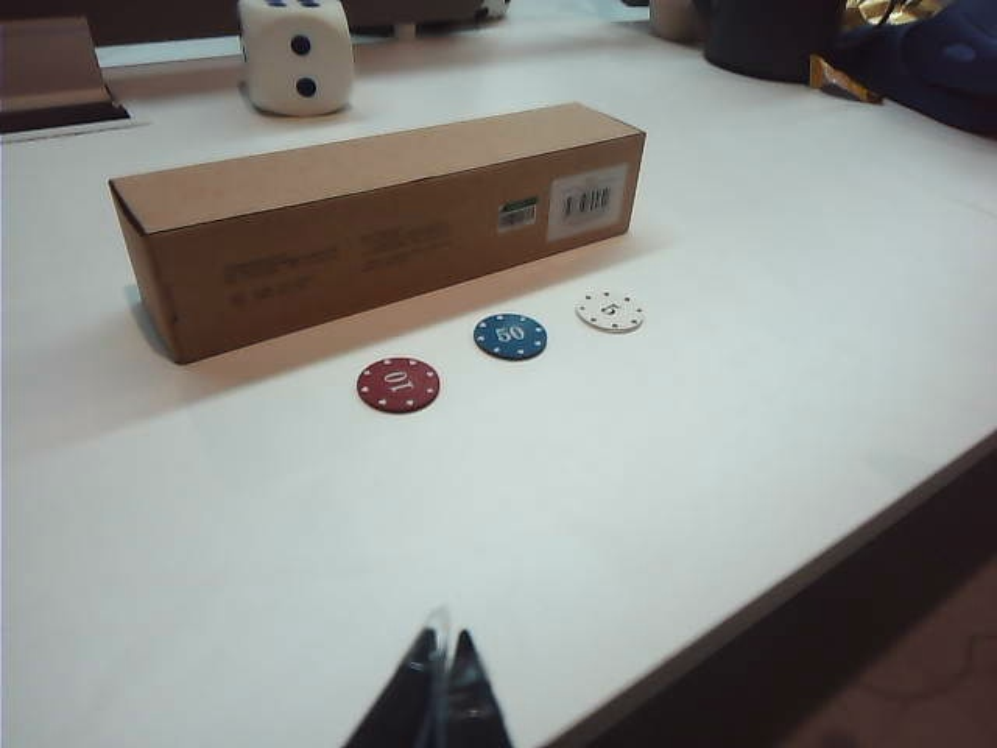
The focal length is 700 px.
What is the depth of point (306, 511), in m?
0.273
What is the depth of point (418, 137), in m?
0.404
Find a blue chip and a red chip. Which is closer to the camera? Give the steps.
Blue chip: pixel (511, 335), depth ≈ 37.1 cm
Red chip: pixel (399, 385), depth ≈ 33.2 cm
Compare the depths: 33.2 < 37.1
Closer to the camera: red chip
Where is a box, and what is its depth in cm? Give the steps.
Position in the image: (382, 217)
Edges: (373, 138), (399, 300)
Apparent span = √((399 − 373)² + (300 − 138)²) = 164 px
Actual span ≈ 9.0 cm
Depth = focal length × actual span / apparent span = 700 × 9.0 / 164 = 38.4 cm
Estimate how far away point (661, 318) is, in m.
0.398
